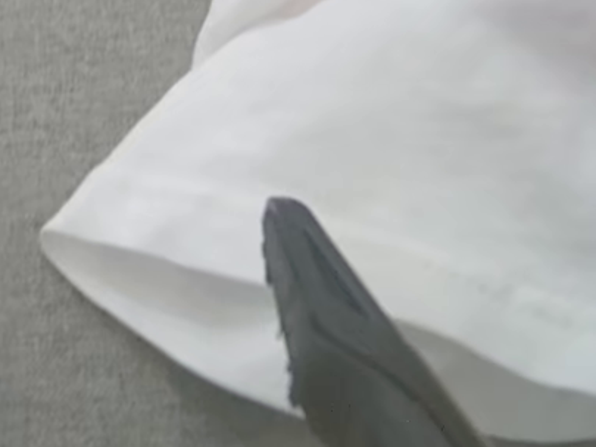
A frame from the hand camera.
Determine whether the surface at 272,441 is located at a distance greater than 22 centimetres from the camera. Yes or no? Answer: No
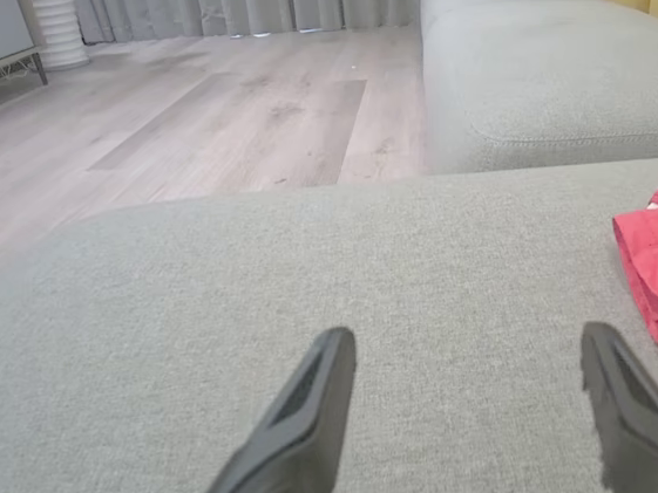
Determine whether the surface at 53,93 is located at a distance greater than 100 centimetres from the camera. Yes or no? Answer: Yes
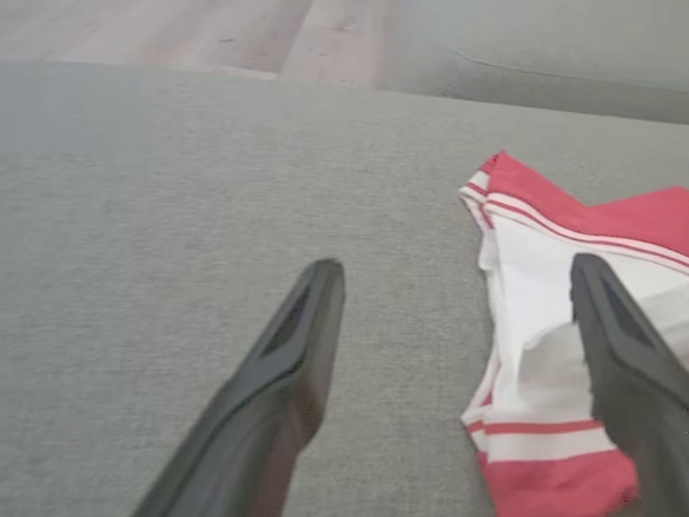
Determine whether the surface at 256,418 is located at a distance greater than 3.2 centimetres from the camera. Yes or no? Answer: Yes
